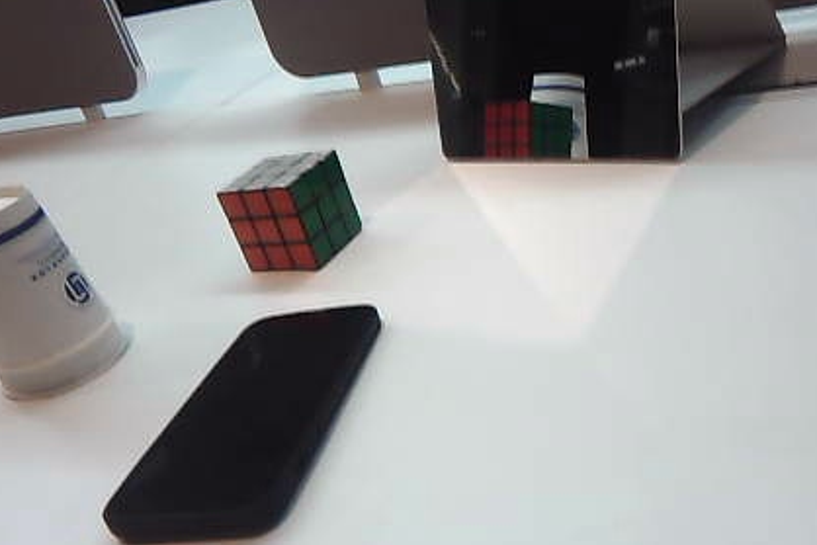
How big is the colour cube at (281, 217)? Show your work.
Physical span ≈ 7.7 cm
Edges: (235, 234), (349, 192)
Span in pixels = √((349 - 235)² + (234 - 192)²) = 121 px
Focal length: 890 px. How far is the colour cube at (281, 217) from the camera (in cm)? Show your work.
Depth = focal length · physical span / span in pixels = 890 · 7.7 / 121 = 56.6 cm
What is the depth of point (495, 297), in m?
0.473
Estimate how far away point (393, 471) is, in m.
0.367
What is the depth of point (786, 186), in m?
0.501
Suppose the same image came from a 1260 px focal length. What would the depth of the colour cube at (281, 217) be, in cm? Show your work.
Depth = focal length · physical span / span in pixels = 1260 · 7.7 / 121 = 80.2 cm
